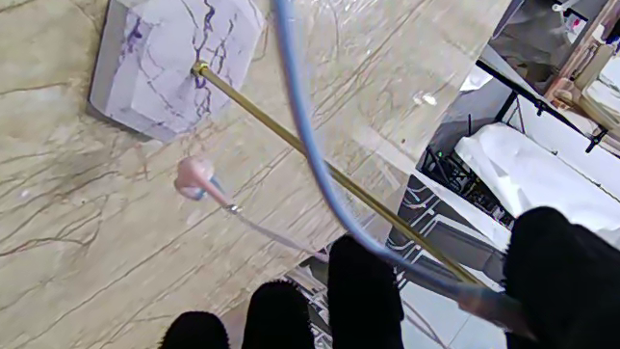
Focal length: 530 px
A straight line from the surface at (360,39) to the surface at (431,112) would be 33cm long.
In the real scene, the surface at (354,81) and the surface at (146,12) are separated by 26cm, point to point.
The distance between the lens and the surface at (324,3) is 36cm.
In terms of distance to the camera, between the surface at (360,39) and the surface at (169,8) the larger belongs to the surface at (360,39).
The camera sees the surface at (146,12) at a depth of 24cm.
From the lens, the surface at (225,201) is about 42cm away.
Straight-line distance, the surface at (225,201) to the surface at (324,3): 17cm.
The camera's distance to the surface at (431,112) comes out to 73cm.
